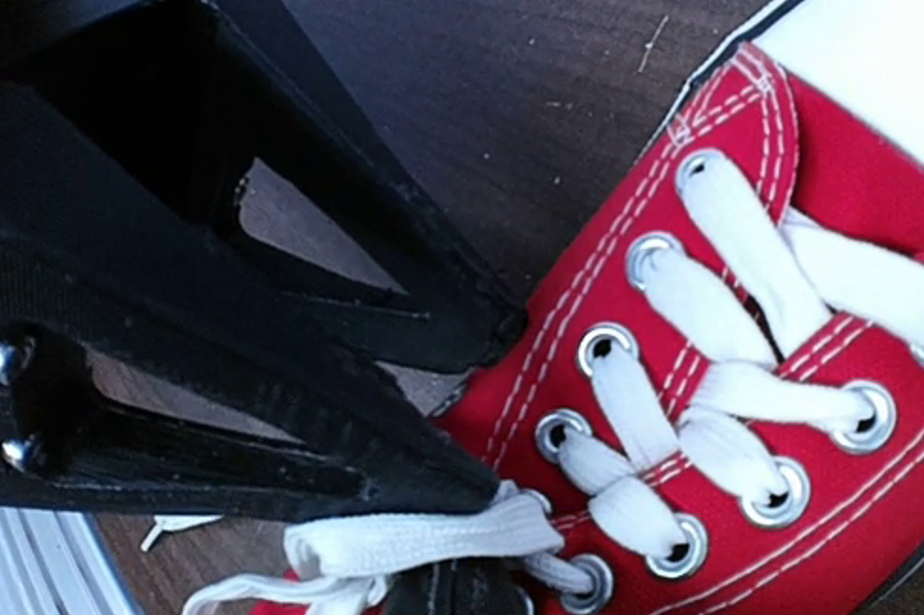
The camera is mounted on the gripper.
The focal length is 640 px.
Query: Give the horizontal offset in the image from the fingertips to the red shoe. Tell me briefly.
Result: 4.3 cm right, approximately.
Query: up or down, gripper frame, gripper line to the red shoe, how far
Tell me briefly.
Result: Moving 3.3 cm up aligns it.
